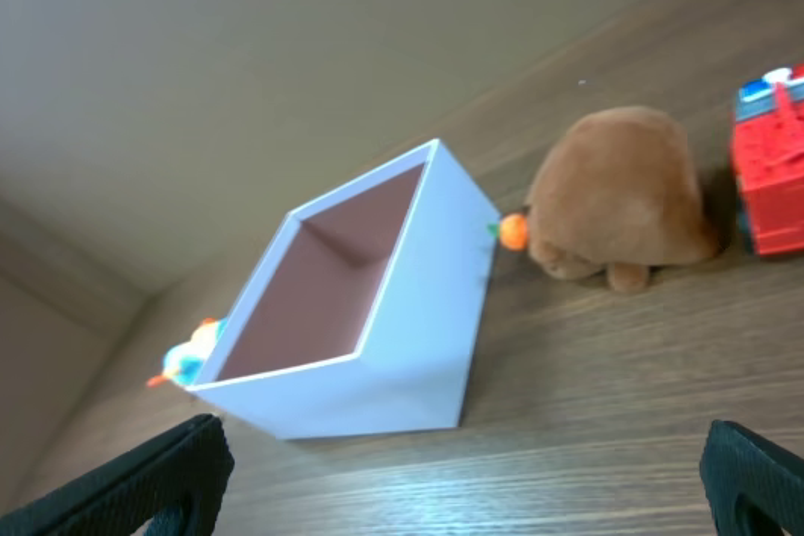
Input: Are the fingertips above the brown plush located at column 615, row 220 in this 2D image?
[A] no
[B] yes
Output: A
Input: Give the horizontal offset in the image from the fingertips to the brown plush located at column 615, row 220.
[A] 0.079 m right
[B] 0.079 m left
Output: A
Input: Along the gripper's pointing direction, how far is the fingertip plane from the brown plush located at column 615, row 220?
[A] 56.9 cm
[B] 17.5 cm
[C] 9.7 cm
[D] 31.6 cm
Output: B
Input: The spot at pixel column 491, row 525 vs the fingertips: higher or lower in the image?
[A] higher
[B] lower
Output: B
